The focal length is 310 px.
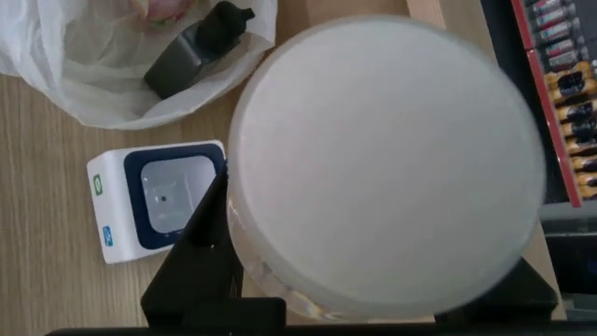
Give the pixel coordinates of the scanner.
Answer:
(159, 210)

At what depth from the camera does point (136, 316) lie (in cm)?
27.4
